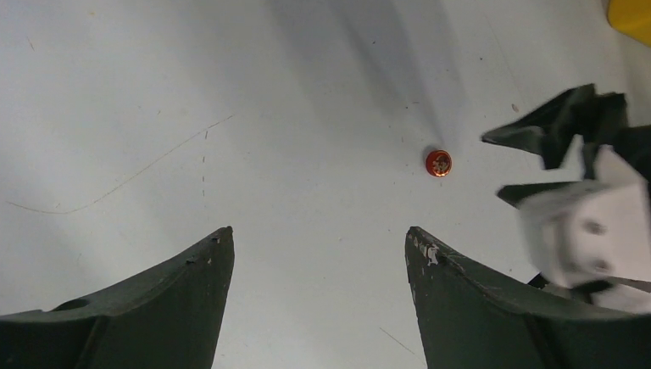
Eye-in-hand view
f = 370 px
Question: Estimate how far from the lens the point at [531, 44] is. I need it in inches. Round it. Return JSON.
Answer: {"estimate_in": 15}

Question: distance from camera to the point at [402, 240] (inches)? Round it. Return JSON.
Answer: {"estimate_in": 14}

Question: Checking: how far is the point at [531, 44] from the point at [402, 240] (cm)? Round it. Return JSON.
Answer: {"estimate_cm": 26}

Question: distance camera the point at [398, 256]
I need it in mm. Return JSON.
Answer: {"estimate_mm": 351}

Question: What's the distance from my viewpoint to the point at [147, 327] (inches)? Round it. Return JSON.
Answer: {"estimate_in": 3}

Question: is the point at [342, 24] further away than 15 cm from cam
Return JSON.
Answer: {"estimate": true}

